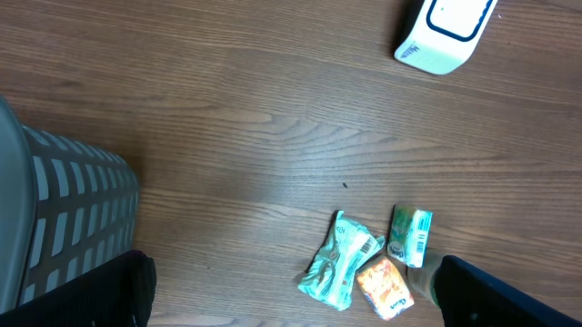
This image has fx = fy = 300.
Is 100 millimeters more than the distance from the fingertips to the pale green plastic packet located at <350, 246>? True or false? False.
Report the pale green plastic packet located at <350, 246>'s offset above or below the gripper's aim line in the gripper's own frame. Down 201 millimeters.
